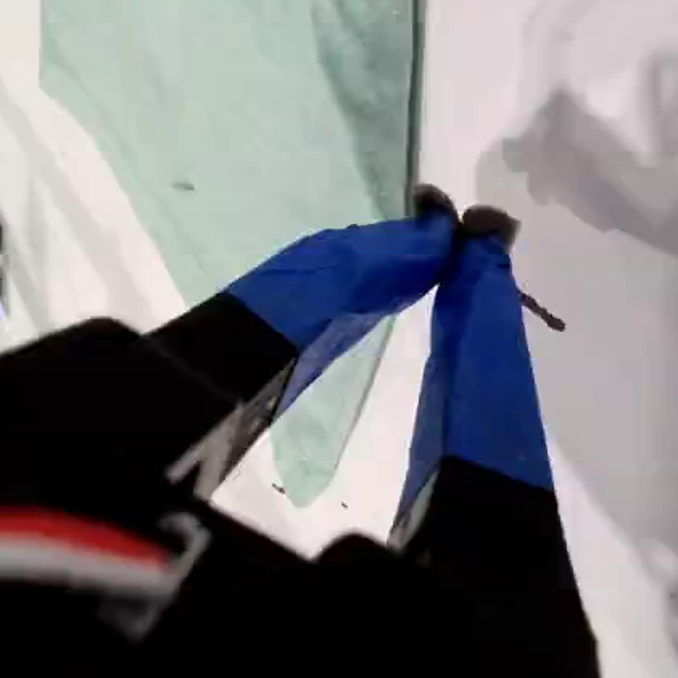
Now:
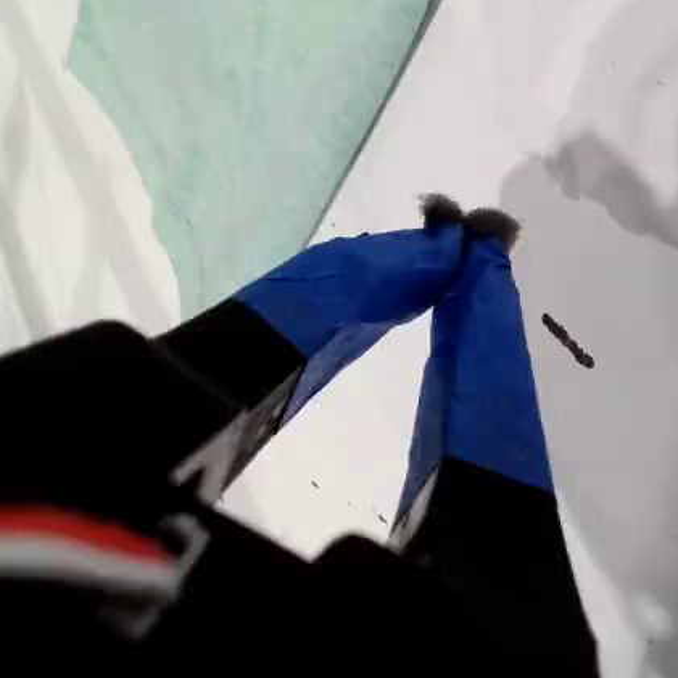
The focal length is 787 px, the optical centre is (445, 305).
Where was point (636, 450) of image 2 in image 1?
[616, 397]
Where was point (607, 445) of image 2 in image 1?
[589, 399]
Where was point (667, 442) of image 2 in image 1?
[641, 382]
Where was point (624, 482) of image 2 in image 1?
[612, 433]
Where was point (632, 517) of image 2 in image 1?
[626, 468]
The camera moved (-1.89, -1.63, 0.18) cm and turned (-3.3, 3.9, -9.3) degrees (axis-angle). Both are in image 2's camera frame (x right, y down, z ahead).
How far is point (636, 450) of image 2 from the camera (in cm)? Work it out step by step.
Same point in image 1: (616, 397)
Lens distortion: small
Without the rotation = (616, 397) rotated by (3.3, -3.9, 9.3) degrees = (547, 372)
Parallax in x = 547 - 636 = -89 px
Pixels from centre = 547 - 445 = 102 px
Depth = (focal length * move right - pixels from centre * move ahead) / parallax = (787 * (-1.89) - 102 * 0.18) / (-89) = (-1487.43 - 18.36) / (-89) = -1505.79 / (-89) = 16.9 cm
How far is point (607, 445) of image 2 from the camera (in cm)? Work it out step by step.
Same point in image 1: (589, 399)
Lens distortion: small
Without the rotation = (589, 399) rotated by (3.3, -3.9, 9.3) degrees = (521, 370)
Parallax in x = 521 - 607 = -86 px
Pixels from centre = 521 - 445 = 76 px
Depth = (focal length * move right - pixels from centre * move ahead) / parallax = (787 * (-1.89) - 76 * 0.18) / (-86) = (-1487.43 - 13.68) / (-86) = -1501.11 / (-86) = 17.5 cm
